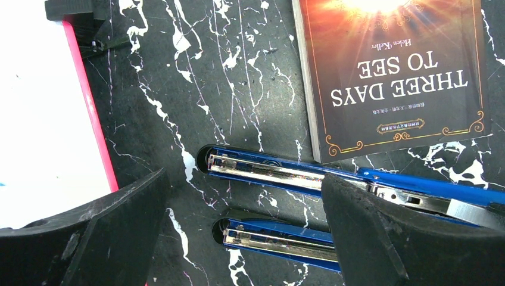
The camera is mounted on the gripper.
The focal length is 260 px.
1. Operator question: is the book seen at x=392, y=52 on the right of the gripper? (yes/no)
yes
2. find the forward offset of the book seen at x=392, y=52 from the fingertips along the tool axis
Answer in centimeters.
Estimated 10.7 cm.
